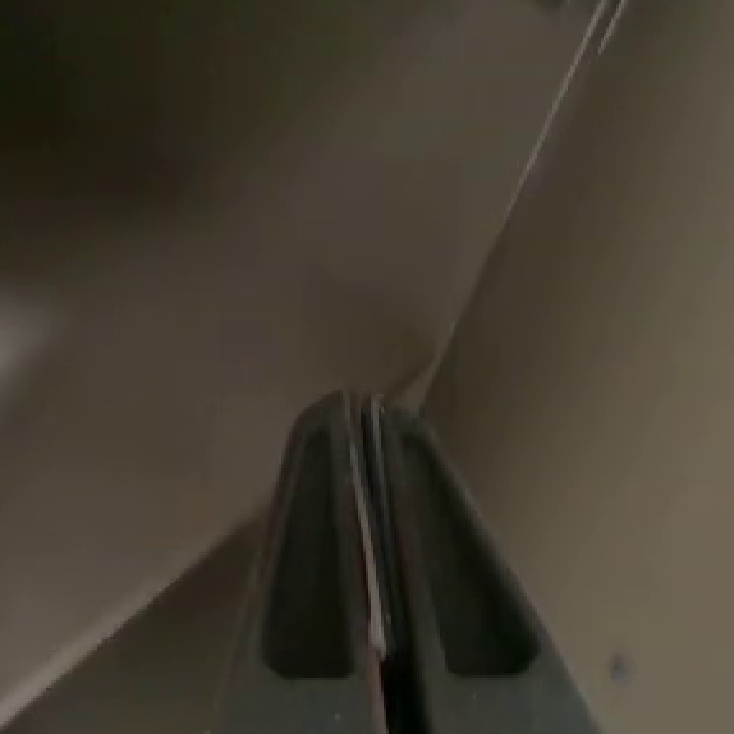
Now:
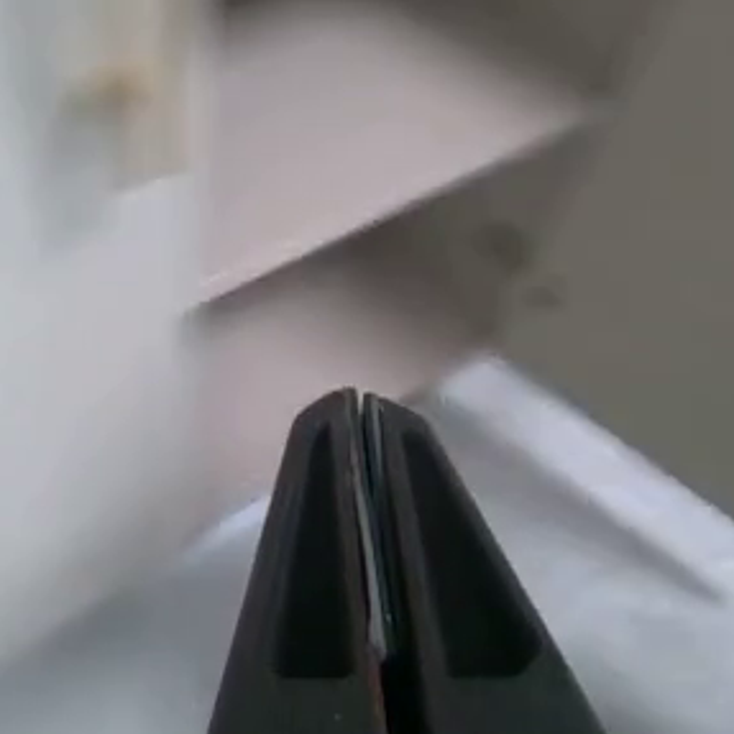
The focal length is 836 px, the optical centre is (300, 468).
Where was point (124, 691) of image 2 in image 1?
out of view
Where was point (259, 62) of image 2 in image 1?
out of view
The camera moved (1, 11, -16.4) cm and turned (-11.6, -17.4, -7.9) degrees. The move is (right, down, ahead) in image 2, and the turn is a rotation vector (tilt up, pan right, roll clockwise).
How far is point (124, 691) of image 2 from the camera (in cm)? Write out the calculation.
In image 1: out of view, so can't triangulate
Depth ≈ 75.5 cm
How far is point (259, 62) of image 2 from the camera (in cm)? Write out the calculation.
In image 1: out of view, so can't triangulate
Depth ≈ 56.5 cm
